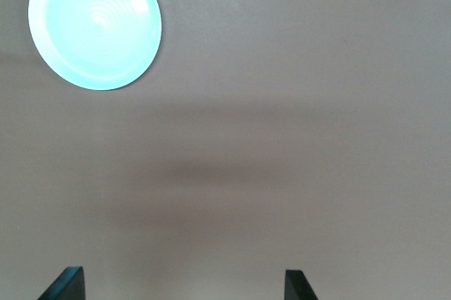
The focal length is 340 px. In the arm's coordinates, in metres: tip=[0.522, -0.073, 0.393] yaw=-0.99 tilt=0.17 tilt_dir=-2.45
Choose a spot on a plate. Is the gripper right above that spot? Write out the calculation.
Plate: pixel (93, 9)
Spot straight below the gripper: (196, 122)
Error right in the picture ~ -0.143 m
Error up in the picture ~ 0.168 m
Picture right, in the arm's axes = (cos(yaw), sin(yaw)) = (cos(-0.99), sin(-0.99)) = (0.549, -0.836)
Picture up, in the arm's axes = (-sin(yaw), cos(yaw)) = (0.836, 0.549)
Move = error right * picture right + error up * picture up = -0.143 * (0.549, -0.836) + 0.168 * (0.836, 0.549) = (0.062, 0.212) m
Target = tip + move = (0.522, -0.073) + (0.062, 0.212) = (0.584, 0.139) m
Distance to move = sqrt(0.062**2 + 0.212**2) = 0.221 m
Lined up (within 0.02 m)? 0.221 >= 0.02, so no
